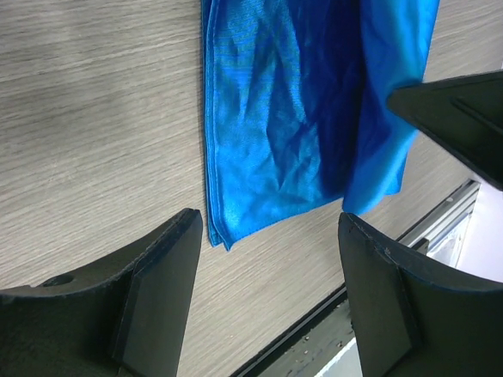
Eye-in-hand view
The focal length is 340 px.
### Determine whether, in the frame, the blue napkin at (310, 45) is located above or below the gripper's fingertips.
above

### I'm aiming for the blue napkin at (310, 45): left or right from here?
right

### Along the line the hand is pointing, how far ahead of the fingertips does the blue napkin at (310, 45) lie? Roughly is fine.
16 centimetres

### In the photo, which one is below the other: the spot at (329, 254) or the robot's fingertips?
the spot at (329, 254)

